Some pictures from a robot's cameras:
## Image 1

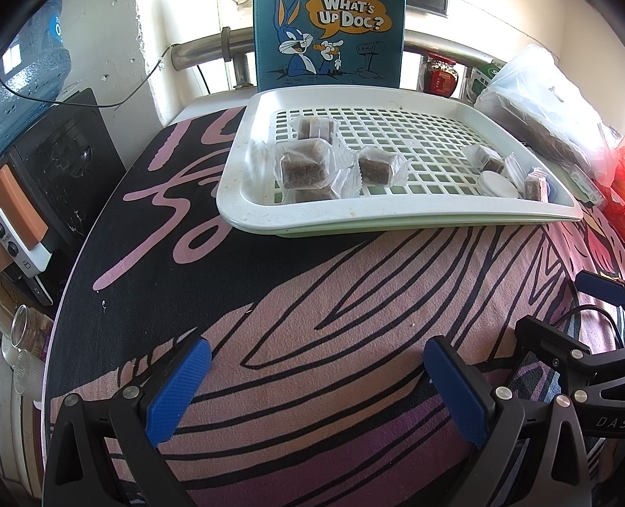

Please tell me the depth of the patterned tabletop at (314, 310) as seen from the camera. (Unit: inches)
Roughly 4.9 inches
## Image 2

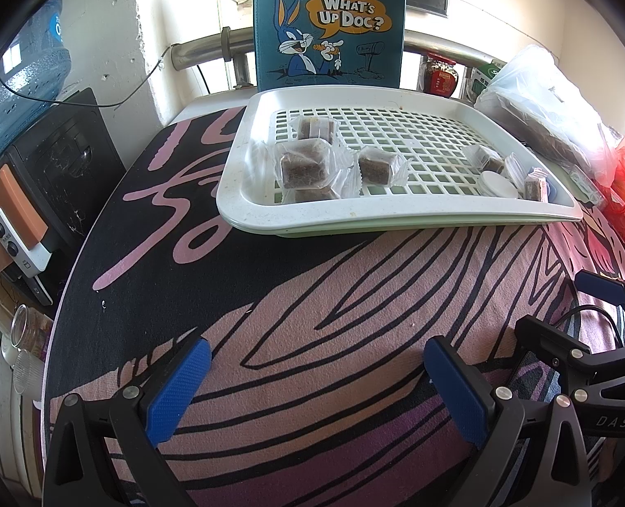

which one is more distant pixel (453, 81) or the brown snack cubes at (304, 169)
Pixel (453, 81)
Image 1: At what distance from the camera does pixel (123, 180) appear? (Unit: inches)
Roughly 8.5 inches
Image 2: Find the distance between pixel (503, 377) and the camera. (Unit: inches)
Roughly 3.7 inches
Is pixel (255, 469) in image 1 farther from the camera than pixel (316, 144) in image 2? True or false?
False
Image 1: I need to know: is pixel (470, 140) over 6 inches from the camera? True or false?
True
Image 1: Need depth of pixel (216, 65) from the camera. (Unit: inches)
Roughly 22.4 inches
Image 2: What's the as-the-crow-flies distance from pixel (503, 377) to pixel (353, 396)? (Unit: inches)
Roughly 3.3 inches
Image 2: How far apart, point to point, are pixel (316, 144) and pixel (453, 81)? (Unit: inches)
Roughly 20.0 inches
